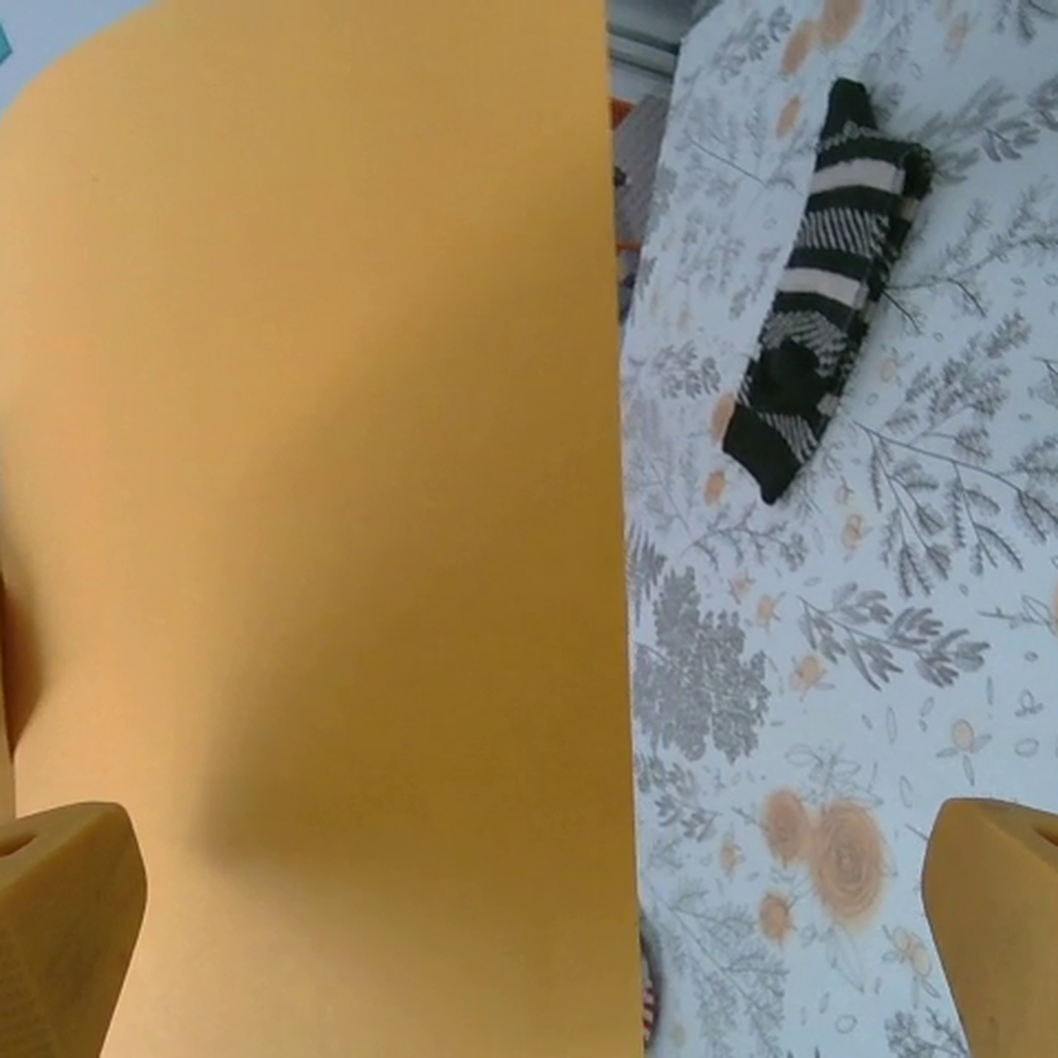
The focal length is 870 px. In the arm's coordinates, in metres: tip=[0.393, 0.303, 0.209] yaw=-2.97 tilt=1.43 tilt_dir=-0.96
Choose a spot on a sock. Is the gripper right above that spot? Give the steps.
Sock: pixel (871, 177)
Where the gripper would land: (534, 843)
Error right in the picture: about -0.052 m, ignoring height (the point only appears right of the landing spot because of the viewpoint)
Error up in the picture: about 0.302 m
Picture right, in the arm's axes = (cos(yaw), sin(yaw)) = (cos(-2.97), sin(-2.97)) = (-0.985, -0.171)
Picture up, in the arm's axes = (-sin(yaw), cos(yaw)) = (0.171, -0.985)
Move = error right * picture right + error up * picture up = -0.052 * (-0.985, -0.171) + 0.302 * (0.171, -0.985) = (0.103, -0.289) m
Target = tip + move = (0.393, 0.303) + (0.103, -0.289) = (0.496, 0.014) m
Length of the move = sqrt(0.103^2 + (-0.289)^2) = 0.307 m
Lined up (within 0.02 m)? 0.307 >= 0.02, so no
